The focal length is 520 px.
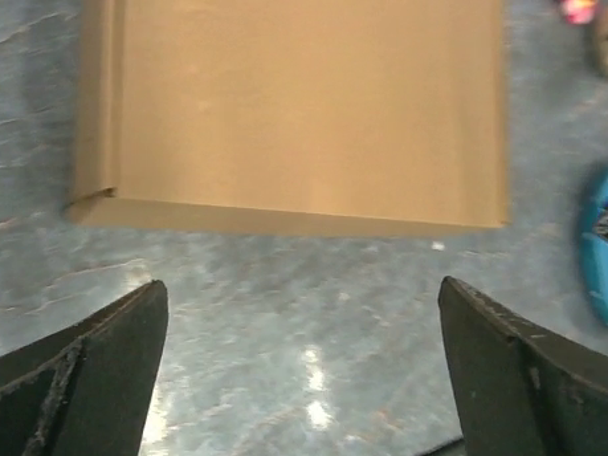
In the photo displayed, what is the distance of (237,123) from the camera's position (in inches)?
9.23

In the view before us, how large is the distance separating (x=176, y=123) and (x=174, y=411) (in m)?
0.152

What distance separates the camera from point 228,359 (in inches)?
11.55

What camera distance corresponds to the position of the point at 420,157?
0.301 m

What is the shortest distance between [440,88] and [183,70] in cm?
16.5

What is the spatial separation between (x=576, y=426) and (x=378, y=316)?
0.286 metres

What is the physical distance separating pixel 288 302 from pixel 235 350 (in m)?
0.044

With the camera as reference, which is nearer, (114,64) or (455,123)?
(114,64)

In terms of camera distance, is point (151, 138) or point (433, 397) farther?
point (433, 397)

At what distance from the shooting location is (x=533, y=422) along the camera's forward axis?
89 millimetres

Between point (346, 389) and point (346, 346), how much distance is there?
0.091 feet

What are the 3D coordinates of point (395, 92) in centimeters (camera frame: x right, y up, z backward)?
(5.1, 7.7, -29.2)

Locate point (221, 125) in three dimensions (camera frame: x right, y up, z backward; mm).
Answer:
(-36, 45, -230)

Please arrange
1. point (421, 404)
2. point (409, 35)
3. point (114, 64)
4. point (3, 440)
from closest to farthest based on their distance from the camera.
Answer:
point (3, 440), point (114, 64), point (409, 35), point (421, 404)

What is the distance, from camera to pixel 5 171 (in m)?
0.236

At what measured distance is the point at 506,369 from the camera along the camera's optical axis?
0.330 feet

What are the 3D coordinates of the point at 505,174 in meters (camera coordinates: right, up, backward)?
(0.136, 0.036, -0.349)

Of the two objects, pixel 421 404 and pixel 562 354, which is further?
pixel 421 404

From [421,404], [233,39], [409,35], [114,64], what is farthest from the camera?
[421,404]

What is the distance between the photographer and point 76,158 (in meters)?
0.247

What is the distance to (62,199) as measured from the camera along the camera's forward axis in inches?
9.79

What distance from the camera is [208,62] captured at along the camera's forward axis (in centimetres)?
22.8

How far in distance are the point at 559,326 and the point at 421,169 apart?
0.286 meters
